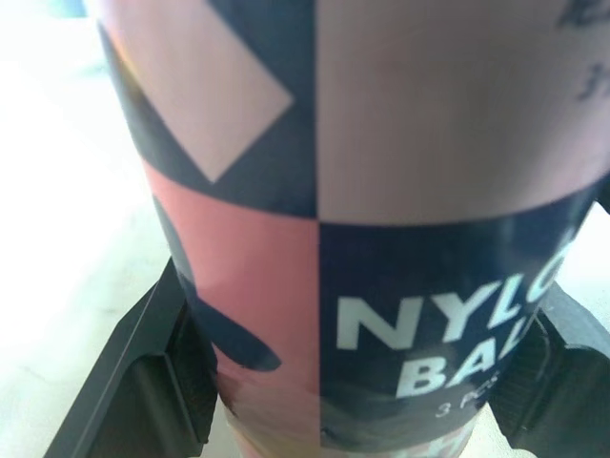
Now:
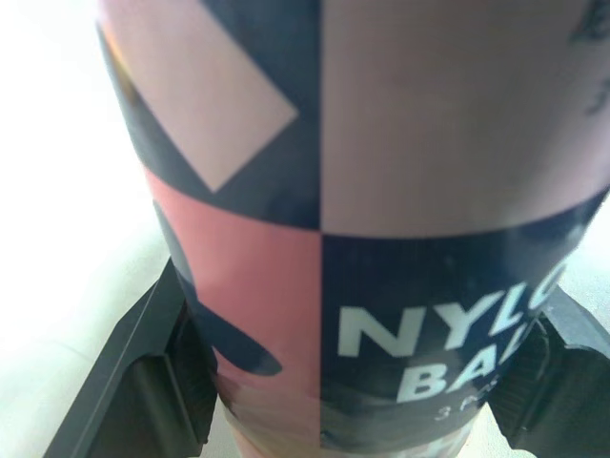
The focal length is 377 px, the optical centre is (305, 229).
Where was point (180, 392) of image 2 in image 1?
on the gripper
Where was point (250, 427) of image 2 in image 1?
on the gripper
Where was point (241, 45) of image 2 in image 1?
moved
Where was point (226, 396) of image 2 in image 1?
on the gripper
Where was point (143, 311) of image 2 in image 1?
on the gripper
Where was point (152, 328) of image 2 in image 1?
on the gripper
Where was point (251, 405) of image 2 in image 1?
on the gripper
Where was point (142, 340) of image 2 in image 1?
on the gripper
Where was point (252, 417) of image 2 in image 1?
on the gripper
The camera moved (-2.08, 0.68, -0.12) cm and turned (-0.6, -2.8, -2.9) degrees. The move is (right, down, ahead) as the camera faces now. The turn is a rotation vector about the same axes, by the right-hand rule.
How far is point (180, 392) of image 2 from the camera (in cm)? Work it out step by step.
Match in image 1: it moves with the camera, so can't triangulate
Estimated depth ≈ 6.2 cm
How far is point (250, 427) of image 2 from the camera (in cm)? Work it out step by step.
Match in image 1: it moves with the camera, so can't triangulate
Estimated depth ≈ 6.7 cm
